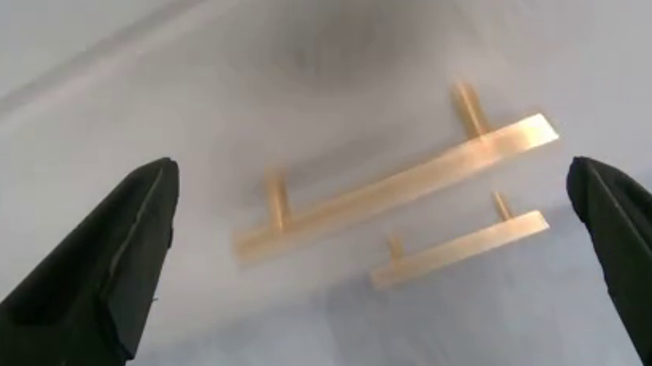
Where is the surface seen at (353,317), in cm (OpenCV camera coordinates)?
(3.8, 18.4, 70.8)

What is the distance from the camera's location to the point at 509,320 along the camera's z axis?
632mm

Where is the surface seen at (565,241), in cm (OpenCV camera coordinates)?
(29.0, 7.0, 61.9)

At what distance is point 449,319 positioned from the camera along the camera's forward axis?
66.1 centimetres

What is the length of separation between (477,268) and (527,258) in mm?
61

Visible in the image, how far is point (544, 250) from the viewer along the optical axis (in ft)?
2.060

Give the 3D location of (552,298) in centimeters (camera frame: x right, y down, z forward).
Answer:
(27.4, 13.9, 61.7)

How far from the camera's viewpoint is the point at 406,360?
67.6cm

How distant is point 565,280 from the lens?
615 mm

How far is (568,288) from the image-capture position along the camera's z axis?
0.612m

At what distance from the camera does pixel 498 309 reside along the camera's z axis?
0.639 metres

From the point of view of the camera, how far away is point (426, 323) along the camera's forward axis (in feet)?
2.202

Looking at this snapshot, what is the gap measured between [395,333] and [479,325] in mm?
111

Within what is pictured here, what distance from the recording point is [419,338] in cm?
67.3

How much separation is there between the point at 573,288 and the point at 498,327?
100 millimetres
